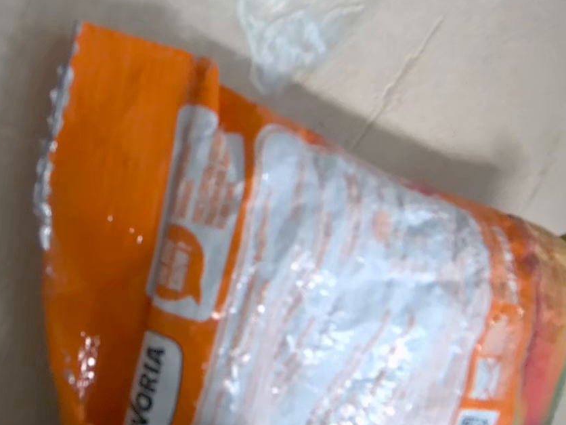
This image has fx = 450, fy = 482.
point-to-point distance the surface at (92, 200)–the surface at (252, 232)	2.4 cm
depth reading for the surface at (321, 70)	9.7 cm
the surface at (131, 158) range from camera	6.1 cm
Euclidean distance the surface at (496, 286) to the surface at (321, 70)	5.6 cm
depth reading for the surface at (496, 286)	11.0 cm
the surface at (151, 53) depth value	6.3 cm
